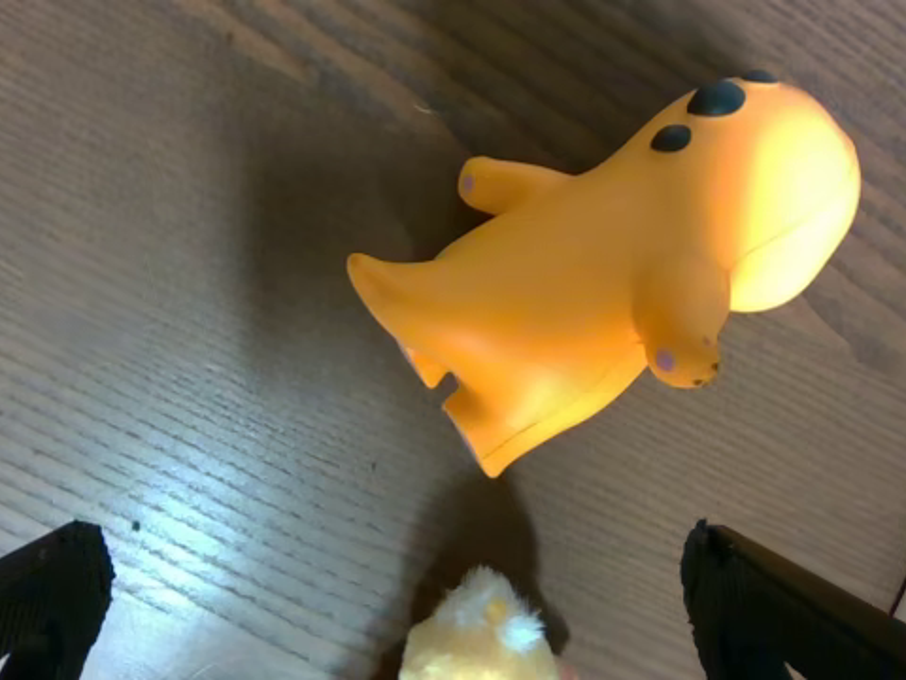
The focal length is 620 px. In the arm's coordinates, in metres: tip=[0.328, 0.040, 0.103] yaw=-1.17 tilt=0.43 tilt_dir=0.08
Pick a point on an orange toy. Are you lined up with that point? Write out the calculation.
Orange toy: pixel (584, 291)
Going straight down, the gripper lands at: (339, 421)
Offset right in the image ~ 0.057 m
Offset up in the image ~ 0.042 m
Image right, in the arm's axes = (cos(yaw), sin(yaw)) = (cos(-1.17), sin(-1.17)) = (0.390, -0.921)
Image up, in the arm's axes = (-sin(yaw), cos(yaw)) = (0.921, 0.390)
Move = offset right * image right + offset up * image up = 0.057 * (0.390, -0.921) + 0.042 * (0.921, 0.390) = (0.061, -0.036) m
Goal = tip + move = (0.328, 0.040) + (0.061, -0.036) = (0.389, 0.004) m
Distance to move = sqrt(0.061**2 + (-0.036)**2) = 0.071 m
Lined up (within 0.02 m)? 0.071 >= 0.02, so no
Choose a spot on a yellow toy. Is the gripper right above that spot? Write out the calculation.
Yellow toy: pixel (480, 641)
Going straight down, the gripper lands at: (339, 421)
Offset right in the image ~ 0.037 m
Offset up in the image ~ -0.056 m
Image right, in the arm's axes = (cos(yaw), sin(yaw)) = (cos(-1.17), sin(-1.17)) = (0.390, -0.921)
Image up, in the arm's axes = (-sin(yaw), cos(yaw)) = (0.921, 0.390)
Move = offset right * image right + offset up * image up = 0.037 * (0.390, -0.921) + (-0.056) * (0.921, 0.390) = (-0.037, -0.056) m
Goal = tip + move = (0.328, 0.040) + (-0.037, -0.056) = (0.291, -0.016) m
Distance to move = sqrt((-0.037)**2 + (-0.056)**2) = 0.067 m
Lined up (within 0.02 m)? 0.067 >= 0.02, so no
